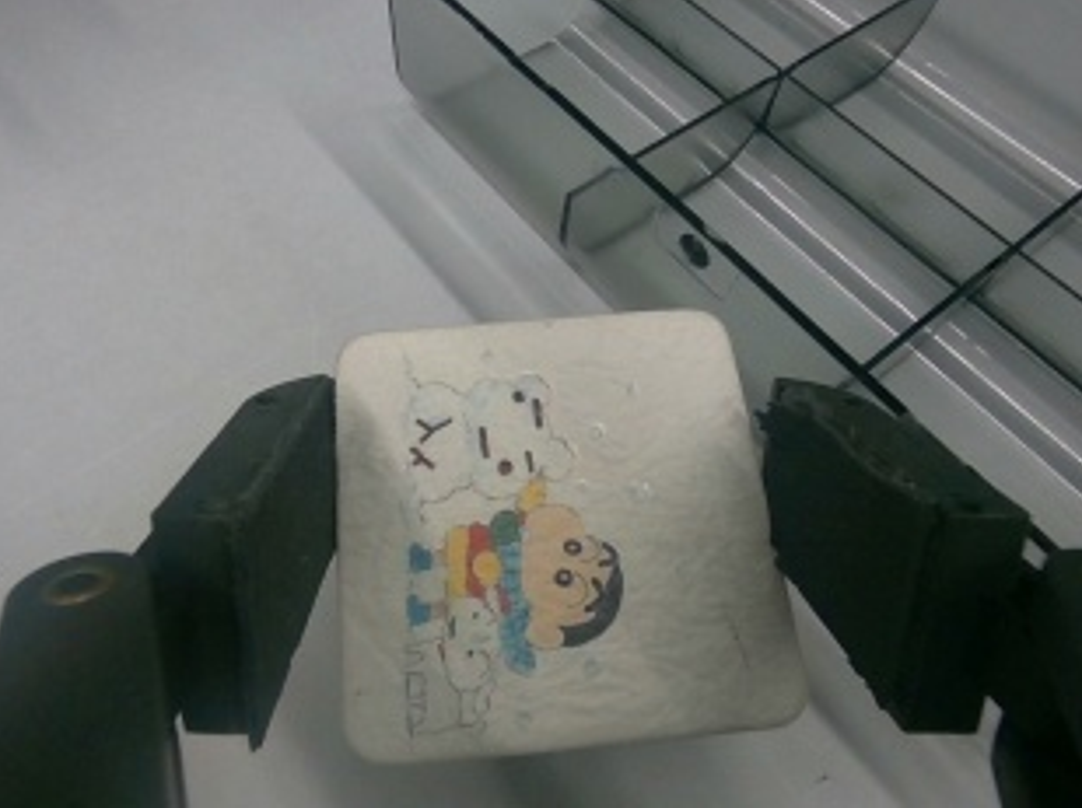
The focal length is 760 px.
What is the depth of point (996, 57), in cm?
20.4
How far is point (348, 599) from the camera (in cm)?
8.7
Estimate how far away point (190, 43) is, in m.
0.202
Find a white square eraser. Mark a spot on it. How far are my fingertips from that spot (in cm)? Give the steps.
Where the fingertips would meet: pixel (545, 431), depth ≈ 11.2 cm
White square eraser: pixel (565, 606), depth ≈ 8.5 cm
Ahead = object depth - fingertip depth = 8.5 - 11.2 = -2.7 cm
Right of the fingertips ≈ 0.0 cm
Down from the fingertips ≈ 1.8 cm
Straight-line distance = √(ahead² + right² + down²) = √((-2.7)² + 0.0² + 1.8²) = 3.2 cm
